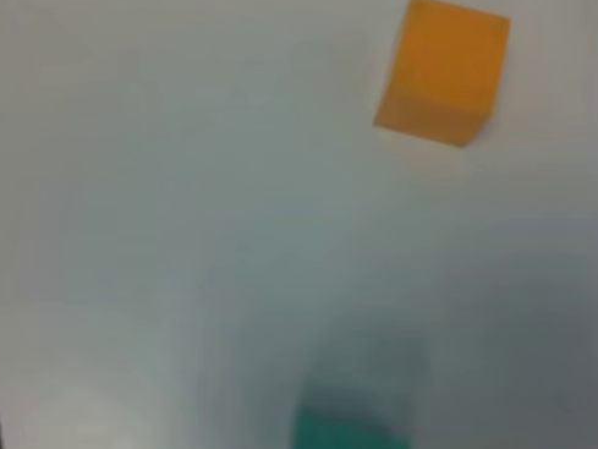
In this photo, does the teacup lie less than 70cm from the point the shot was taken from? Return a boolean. I'd need a view that shows the teacup, and this one doesn't.
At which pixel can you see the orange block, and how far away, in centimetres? (x=445, y=69), 29cm
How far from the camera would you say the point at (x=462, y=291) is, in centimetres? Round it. The camera is 31cm from the point at (x=462, y=291).
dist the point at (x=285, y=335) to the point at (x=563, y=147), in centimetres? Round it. I get 14cm.
